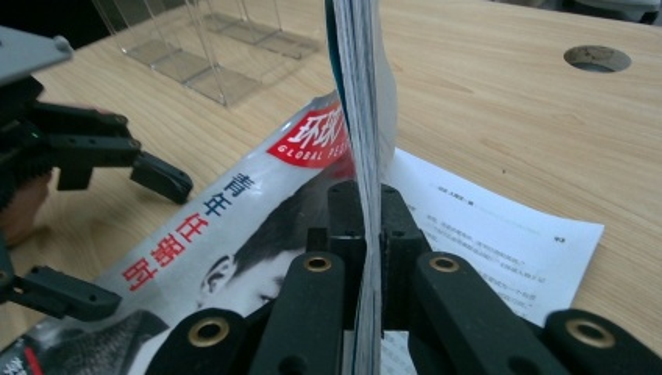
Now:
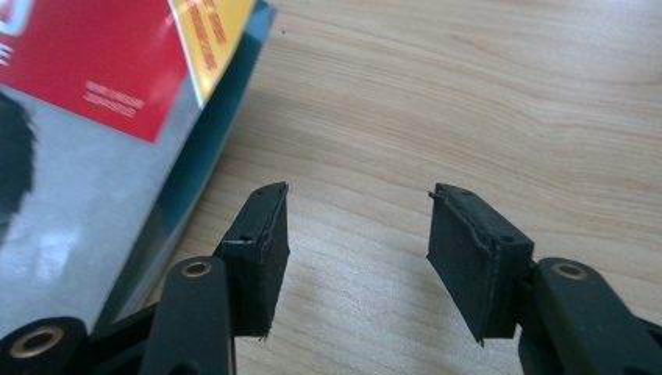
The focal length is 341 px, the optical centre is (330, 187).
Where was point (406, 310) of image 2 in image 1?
out of view
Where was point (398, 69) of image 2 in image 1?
[620, 235]
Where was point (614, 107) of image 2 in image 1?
out of view
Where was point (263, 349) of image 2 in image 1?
out of view
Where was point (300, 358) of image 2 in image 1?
out of view
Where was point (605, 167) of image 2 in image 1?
out of view
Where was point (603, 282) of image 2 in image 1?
on the gripper
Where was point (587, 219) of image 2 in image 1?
out of view
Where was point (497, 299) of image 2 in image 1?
on the gripper
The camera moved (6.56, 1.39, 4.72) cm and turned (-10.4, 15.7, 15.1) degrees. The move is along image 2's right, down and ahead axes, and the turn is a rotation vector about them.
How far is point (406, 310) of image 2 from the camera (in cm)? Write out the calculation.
Match in image 1: out of view, so can't triangulate
Estimated depth ~ 11.4 cm
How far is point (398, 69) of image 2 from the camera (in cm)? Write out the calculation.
Match in image 1: (620, 235)
Lens distortion: small
Without the rotation = (620, 235) rotated by (10.4, -15.7, -15.1) degrees = (484, 116)
Disparity in x = 484 - 398 = 86 px
Pixels from centre = 484 - 330 = 154 px
Depth = (focal length * move right - pixels from centre * move ahead) / disparity = (341 * 6.56 - 154 * 4.72) / 86 = (2236.96 - 726.88) / 86 = 1510.08 / 86 = 17.6 cm
